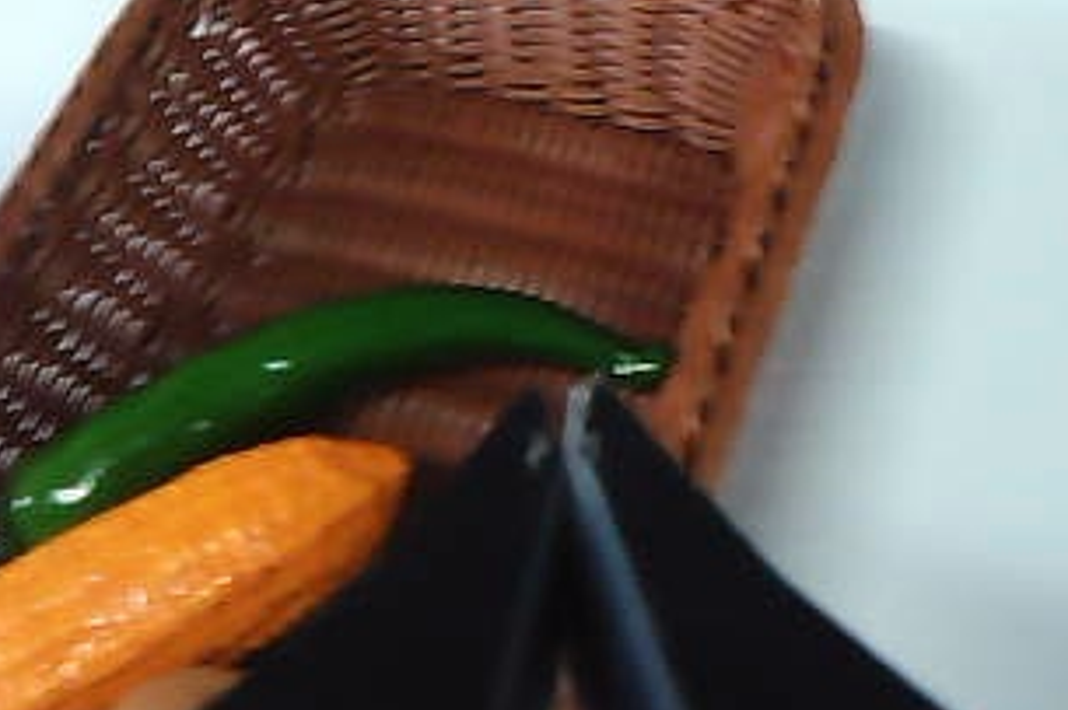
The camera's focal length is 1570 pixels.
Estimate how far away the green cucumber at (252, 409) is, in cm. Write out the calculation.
Real span ≈ 13.9 cm
Edge pixels: (13, 476), (586, 317)
Span in pixels = √((586 − 13)² + (476 − 317)²) = 595 px
Distance = focal length × real span / span in pixels = 1570 × 13.9 / 595 = 36.7 cm
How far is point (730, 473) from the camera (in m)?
0.386
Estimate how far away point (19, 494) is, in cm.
36.6
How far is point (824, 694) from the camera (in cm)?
8.3
